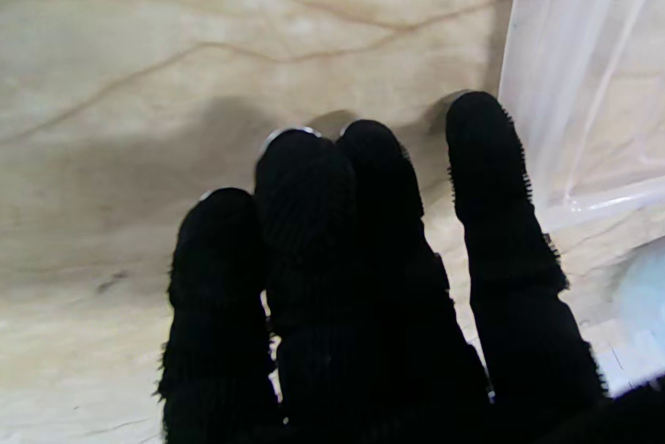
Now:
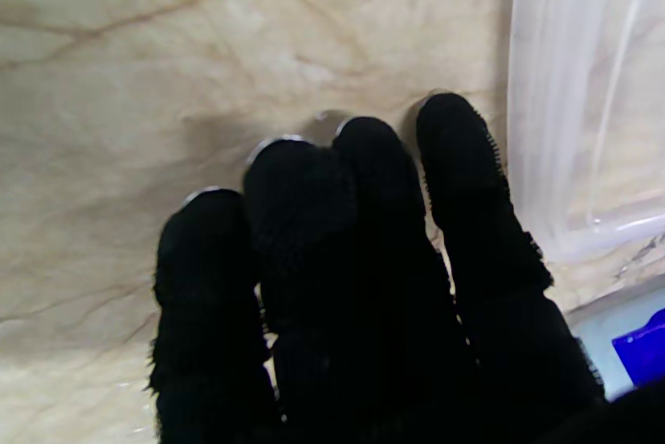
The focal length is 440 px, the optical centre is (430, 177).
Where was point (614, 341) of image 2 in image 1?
out of view
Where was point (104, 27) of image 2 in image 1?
[421, 23]
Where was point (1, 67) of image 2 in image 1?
[331, 56]
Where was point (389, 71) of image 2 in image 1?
[604, 55]
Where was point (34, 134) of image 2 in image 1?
[327, 109]
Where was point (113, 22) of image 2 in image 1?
[430, 19]
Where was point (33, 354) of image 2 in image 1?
hidden
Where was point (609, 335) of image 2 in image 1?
out of view
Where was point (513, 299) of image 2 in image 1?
on the gripper
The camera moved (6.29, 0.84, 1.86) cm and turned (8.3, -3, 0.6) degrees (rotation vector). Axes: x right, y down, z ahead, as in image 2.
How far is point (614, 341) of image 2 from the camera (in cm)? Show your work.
Same point in image 1: out of view, so can't triangulate
Depth by eye ≈ 20.2 cm
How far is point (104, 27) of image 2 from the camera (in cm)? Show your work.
Same point in image 1: (421, 23)
Lens distortion: small
With the camera's turn undone = (421, 23) rotated by (-8.3, 3, -0.6) degrees = (443, 92)
Parallax in x = 443 - 104 = 339 px
Pixels from centre = 443 - 430 = 13 px
Depth = (focal length × move right - pixels from centre × move ahead) / parallax = (440 × 6.29 - 13 × 1.86) / 339 = (2767.6 - 24.18) / 339 = 2743.42 / 339 = 8.1 cm
